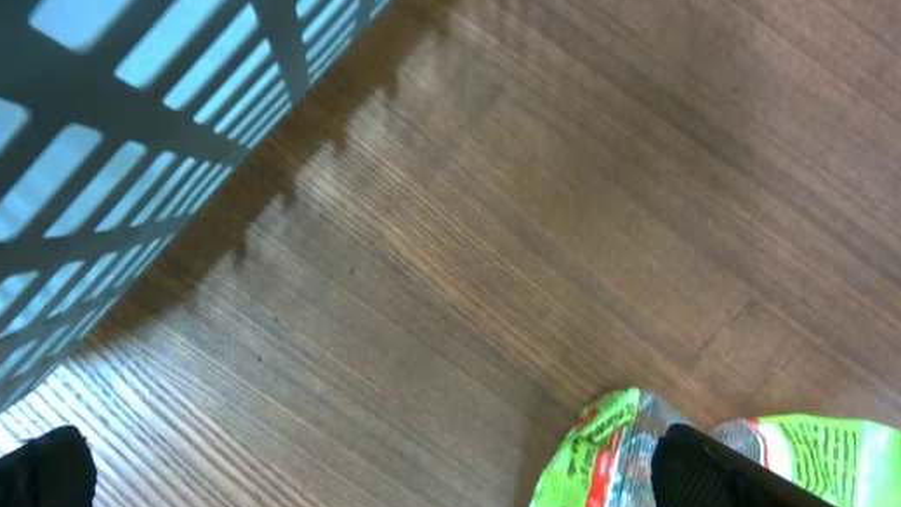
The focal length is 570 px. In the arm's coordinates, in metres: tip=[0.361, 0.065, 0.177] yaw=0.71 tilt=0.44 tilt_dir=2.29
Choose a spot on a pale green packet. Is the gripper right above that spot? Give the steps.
Pale green packet: pixel (848, 459)
Spot straight below the gripper: (375, 319)
Error right in the picture ≈ 0.225 m
Error up in the picture ≈ -0.062 m
Picture right, in the arm's axes = (cos(yaw), sin(yaw)) = (cos(0.71), sin(0.71)) = (0.758, 0.652)
Picture up, in the arm's axes = (-sin(yaw), cos(yaw)) = (-0.652, 0.758)
Move = error right * picture right + error up * picture up = 0.225 * (0.758, 0.652) + (-0.062) * (-0.652, 0.758) = (0.211, 0.100) m
Goal = tip + move = (0.361, 0.065) + (0.211, 0.100) = (0.572, 0.165) m
Length of the move = sqrt(0.211^2 + 0.100^2) = 0.233 m
Lined up (within 0.02 m)? 0.233 >= 0.02, so no
